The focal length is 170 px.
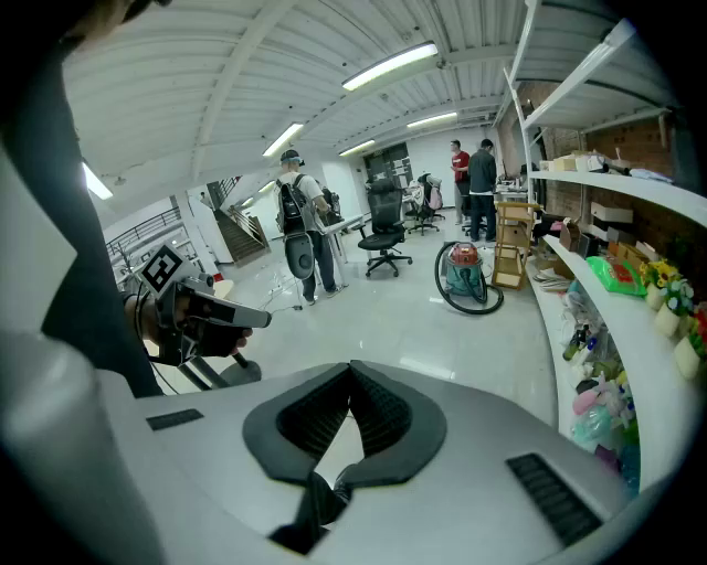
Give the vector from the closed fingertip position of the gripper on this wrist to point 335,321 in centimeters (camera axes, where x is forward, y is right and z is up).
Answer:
(151.1, -13.9, -35.5)

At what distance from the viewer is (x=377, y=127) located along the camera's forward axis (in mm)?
3702

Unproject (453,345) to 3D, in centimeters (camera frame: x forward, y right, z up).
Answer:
(101.1, 71.5, -45.5)

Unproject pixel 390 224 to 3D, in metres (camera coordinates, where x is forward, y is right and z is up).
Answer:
(2.154, 0.542, 0.751)

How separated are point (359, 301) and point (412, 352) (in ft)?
2.78

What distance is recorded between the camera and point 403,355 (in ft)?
3.54

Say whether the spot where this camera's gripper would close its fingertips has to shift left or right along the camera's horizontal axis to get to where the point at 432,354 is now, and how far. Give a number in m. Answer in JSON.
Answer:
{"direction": "right", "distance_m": 0.563}

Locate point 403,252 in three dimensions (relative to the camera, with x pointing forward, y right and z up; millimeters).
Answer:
(2725, 902, 476)

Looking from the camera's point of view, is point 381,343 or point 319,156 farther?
point 319,156

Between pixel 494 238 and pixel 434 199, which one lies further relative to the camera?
pixel 434 199

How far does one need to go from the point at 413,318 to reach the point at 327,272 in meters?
1.13

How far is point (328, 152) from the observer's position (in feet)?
14.86

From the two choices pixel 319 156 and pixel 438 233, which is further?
pixel 319 156

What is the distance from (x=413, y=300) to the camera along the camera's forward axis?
1572mm

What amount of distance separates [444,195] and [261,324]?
6.53 metres

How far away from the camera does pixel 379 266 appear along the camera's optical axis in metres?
2.46

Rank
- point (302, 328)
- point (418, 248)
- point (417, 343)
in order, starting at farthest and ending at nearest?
point (418, 248) → point (302, 328) → point (417, 343)

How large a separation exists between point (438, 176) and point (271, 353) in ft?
21.51

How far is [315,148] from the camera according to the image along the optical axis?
4212mm

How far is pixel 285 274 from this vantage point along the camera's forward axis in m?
3.25

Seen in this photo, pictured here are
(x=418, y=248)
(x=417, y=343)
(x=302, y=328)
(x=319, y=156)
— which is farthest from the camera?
(x=319, y=156)

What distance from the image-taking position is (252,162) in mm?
3465

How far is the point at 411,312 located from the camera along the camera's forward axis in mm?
1435

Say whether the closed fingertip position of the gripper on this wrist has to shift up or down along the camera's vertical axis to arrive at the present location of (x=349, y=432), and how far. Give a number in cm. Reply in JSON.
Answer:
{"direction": "down", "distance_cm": 76.5}

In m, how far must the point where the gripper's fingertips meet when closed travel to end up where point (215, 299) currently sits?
0.17

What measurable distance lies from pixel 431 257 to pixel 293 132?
3110mm

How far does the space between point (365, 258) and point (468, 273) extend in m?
1.84
